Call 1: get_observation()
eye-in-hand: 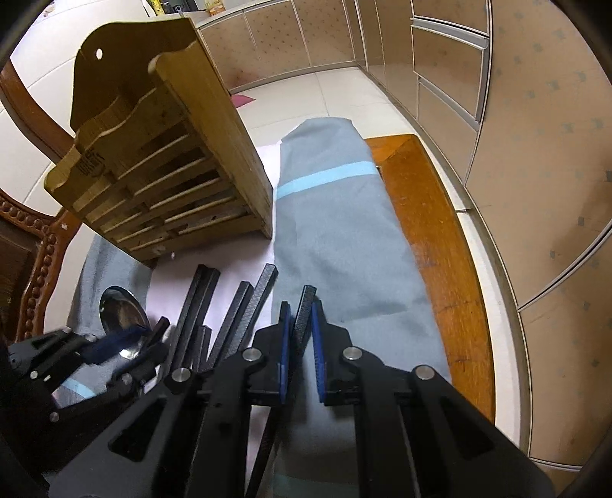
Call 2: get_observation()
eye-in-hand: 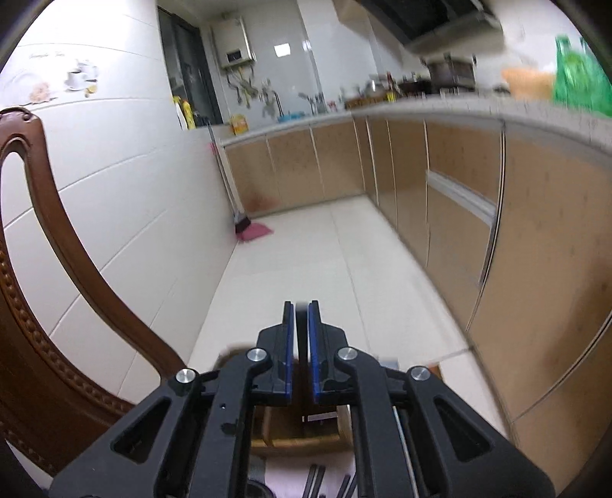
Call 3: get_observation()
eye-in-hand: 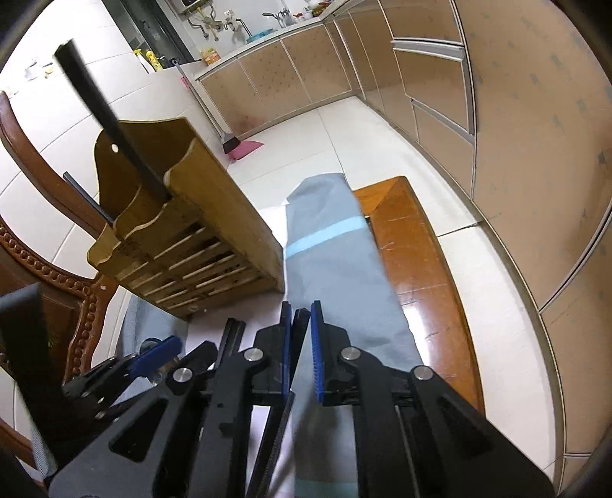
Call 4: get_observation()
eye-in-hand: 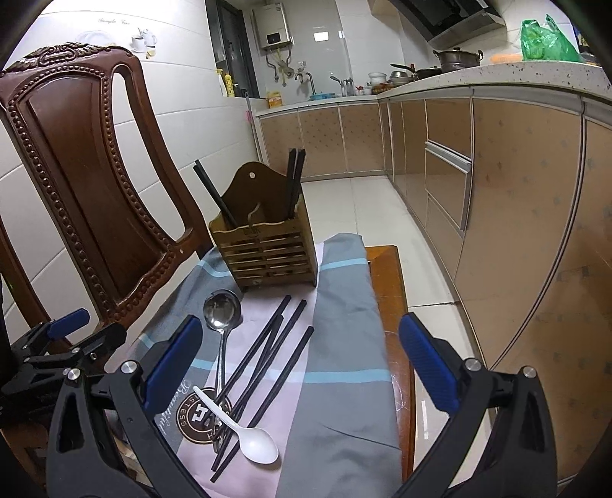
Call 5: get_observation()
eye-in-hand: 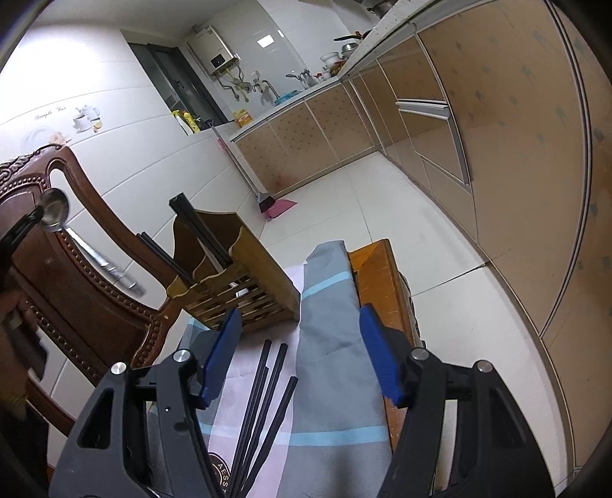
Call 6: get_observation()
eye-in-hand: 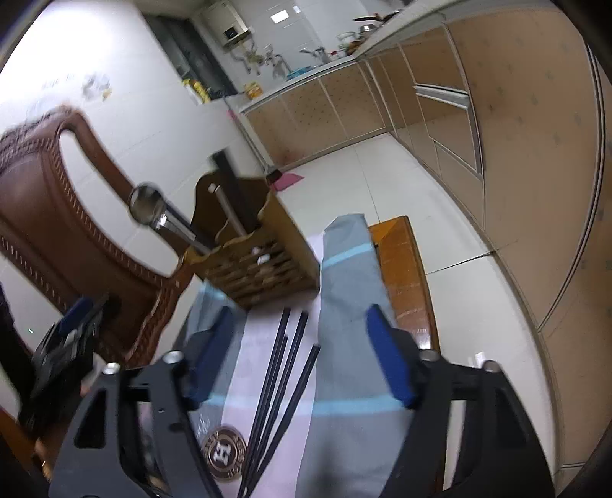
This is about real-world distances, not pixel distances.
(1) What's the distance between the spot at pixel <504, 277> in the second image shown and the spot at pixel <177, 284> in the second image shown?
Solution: 48.6 inches
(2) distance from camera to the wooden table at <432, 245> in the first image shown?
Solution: 5.4 inches
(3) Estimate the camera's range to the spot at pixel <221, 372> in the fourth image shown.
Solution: 10.4 inches
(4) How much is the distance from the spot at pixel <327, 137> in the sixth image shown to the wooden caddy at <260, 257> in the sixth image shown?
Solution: 79.5 inches
